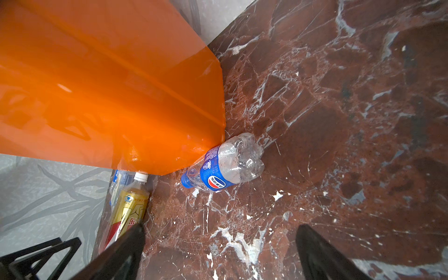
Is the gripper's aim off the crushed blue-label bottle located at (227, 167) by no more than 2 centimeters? Nope
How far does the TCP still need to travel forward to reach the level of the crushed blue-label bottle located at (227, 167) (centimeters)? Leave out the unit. 10.8
